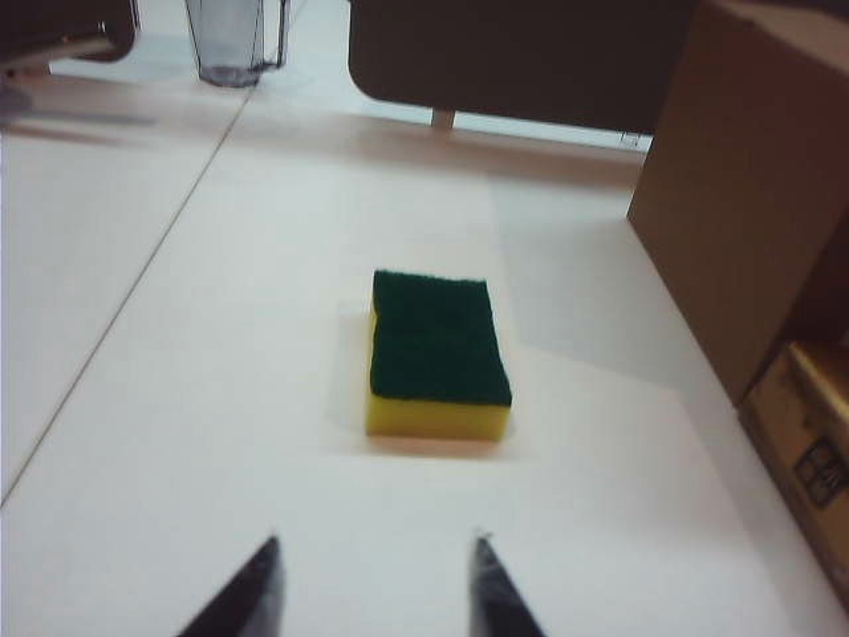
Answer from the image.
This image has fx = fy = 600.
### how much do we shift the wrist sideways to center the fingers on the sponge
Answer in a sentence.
Taken left-right from the claw, the sponge is located 0.9cm right.

